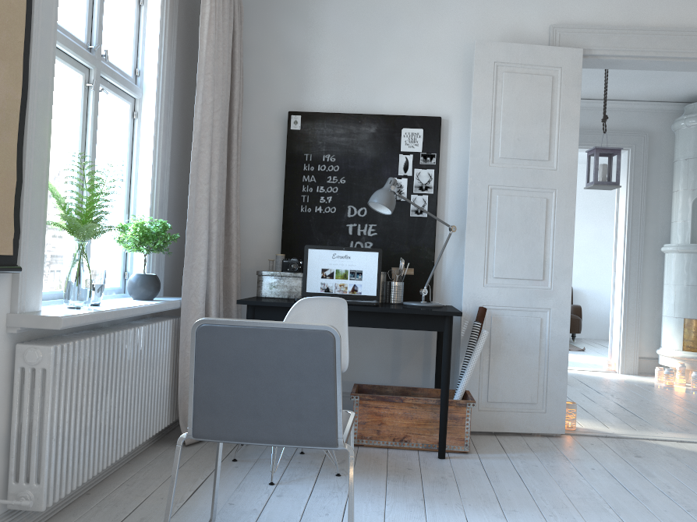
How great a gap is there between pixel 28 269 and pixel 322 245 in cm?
186

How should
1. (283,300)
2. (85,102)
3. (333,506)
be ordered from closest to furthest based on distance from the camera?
(333,506) → (85,102) → (283,300)

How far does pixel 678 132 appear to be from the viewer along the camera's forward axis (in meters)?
6.86

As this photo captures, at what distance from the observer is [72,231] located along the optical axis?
2.57 meters

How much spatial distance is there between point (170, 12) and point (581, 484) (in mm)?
3104

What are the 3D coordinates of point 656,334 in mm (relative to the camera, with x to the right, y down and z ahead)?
(3187, 761, 7131)

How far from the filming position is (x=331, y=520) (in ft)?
8.56

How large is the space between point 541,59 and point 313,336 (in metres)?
2.92

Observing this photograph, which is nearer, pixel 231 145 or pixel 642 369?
pixel 231 145

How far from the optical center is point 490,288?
13.5ft

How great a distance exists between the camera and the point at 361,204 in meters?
4.26

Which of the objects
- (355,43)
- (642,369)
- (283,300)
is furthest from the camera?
(642,369)

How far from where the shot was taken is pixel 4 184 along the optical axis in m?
2.13

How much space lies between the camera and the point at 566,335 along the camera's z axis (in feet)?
13.6

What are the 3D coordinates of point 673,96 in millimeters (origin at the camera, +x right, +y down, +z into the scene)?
(3219, -1635, 6835)

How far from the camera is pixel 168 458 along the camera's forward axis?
130 inches

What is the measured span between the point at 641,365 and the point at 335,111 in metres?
4.63

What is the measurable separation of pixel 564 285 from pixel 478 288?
527mm

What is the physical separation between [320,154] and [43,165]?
211cm

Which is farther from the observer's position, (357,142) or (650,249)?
(650,249)

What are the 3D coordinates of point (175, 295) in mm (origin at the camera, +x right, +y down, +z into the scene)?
(-994, 199, 3966)

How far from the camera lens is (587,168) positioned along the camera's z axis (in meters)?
5.72

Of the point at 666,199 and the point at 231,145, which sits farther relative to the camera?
the point at 666,199
